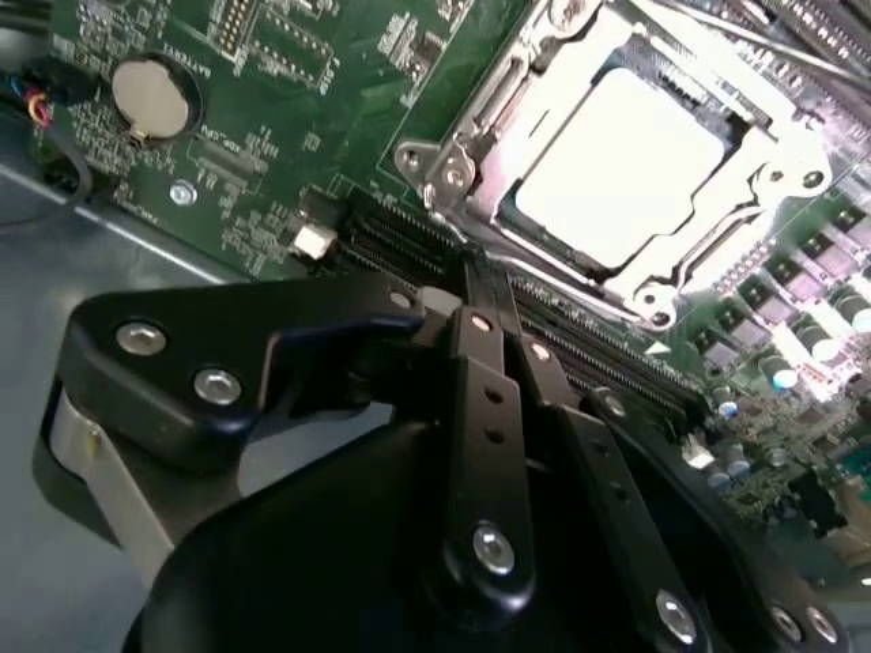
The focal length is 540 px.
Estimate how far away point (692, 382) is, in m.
0.189
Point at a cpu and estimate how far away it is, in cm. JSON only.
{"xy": [618, 150], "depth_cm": 13.8}
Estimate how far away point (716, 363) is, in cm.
17.5
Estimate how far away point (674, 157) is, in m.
0.138
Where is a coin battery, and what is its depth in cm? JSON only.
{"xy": [154, 98], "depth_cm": 14.1}
